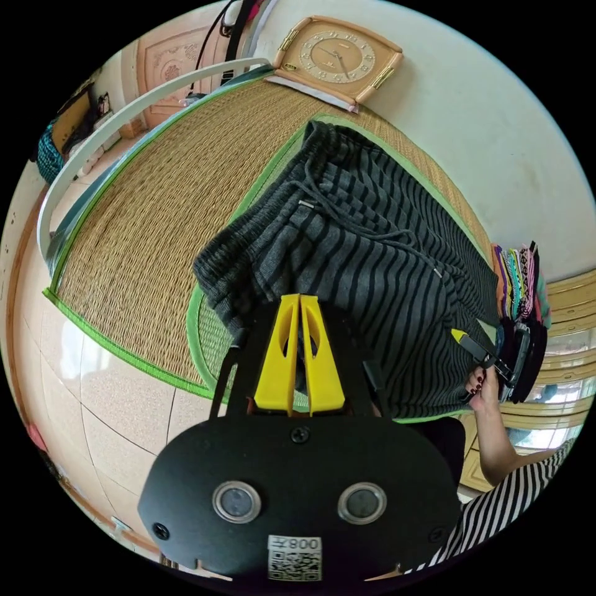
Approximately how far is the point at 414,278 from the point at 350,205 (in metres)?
0.152

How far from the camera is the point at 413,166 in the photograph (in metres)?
0.363

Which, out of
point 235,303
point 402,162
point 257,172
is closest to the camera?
point 235,303

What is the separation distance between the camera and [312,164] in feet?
0.654

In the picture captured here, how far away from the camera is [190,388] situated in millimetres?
153

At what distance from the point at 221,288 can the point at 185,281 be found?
58 mm

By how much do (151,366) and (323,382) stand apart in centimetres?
19.0

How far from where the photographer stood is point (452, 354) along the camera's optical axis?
0.921 feet

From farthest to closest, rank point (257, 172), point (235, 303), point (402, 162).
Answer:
point (402, 162), point (257, 172), point (235, 303)

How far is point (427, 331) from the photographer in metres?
0.247

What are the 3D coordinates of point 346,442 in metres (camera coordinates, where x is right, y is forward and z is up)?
(0.014, 0.044, -0.044)

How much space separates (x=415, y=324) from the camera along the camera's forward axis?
239mm

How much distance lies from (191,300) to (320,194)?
0.204 m

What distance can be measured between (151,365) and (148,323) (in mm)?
46

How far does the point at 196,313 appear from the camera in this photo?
0.163 m

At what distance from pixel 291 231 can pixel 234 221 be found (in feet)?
0.203

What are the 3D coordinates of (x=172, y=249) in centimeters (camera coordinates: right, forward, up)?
(-14.8, 16.3, 6.3)

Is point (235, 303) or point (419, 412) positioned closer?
point (235, 303)

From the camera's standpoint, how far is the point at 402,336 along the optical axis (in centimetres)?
23.0

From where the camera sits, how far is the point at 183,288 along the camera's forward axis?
16.4cm

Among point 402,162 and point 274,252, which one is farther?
point 402,162

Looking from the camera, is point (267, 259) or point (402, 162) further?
point (402, 162)

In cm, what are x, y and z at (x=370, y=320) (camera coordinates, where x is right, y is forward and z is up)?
(9.0, 21.8, -2.1)
